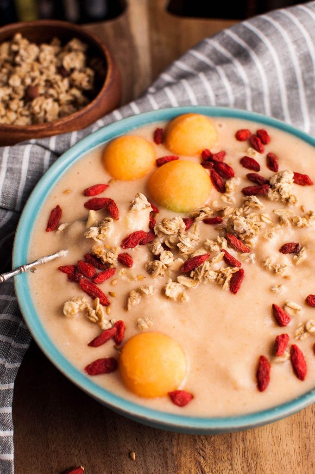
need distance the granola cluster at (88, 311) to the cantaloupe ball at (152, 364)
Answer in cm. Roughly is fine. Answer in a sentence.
distance from the granola cluster at (88, 311) to the cantaloupe ball at (152, 364) is roughly 4 cm
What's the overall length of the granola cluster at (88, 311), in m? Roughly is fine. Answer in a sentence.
Taking its longest dimension, the granola cluster at (88, 311) measures about 0.02 m.
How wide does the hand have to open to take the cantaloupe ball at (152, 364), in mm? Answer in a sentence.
The true width of the cantaloupe ball at (152, 364) is 28 mm.
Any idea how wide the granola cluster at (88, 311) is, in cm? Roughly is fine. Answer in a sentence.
The width of the granola cluster at (88, 311) is 1 cm.
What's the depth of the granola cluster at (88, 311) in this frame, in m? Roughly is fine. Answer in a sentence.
In camera coordinates, the granola cluster at (88, 311) has a depth of 0.32 m.
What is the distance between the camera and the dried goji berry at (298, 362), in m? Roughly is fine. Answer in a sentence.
Looking through the camera, the dried goji berry at (298, 362) is about 0.31 m away.
